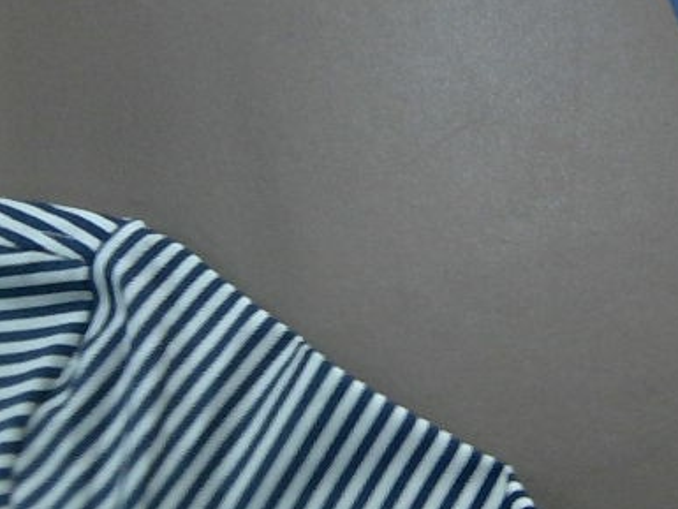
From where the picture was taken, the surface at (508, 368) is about 21.2 cm away.
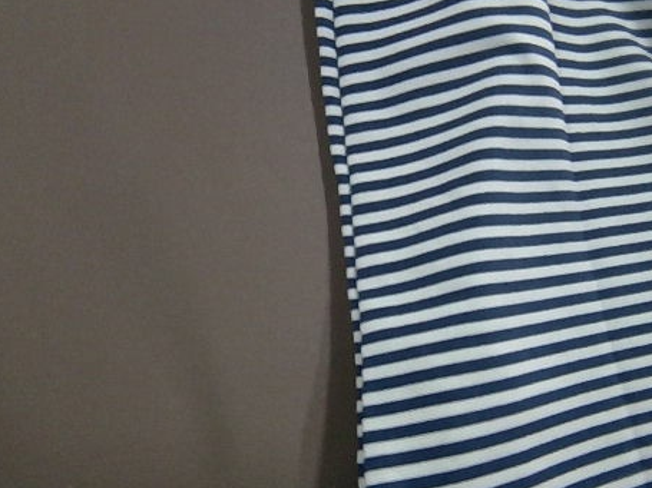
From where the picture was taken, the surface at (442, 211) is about 19.0 cm away.
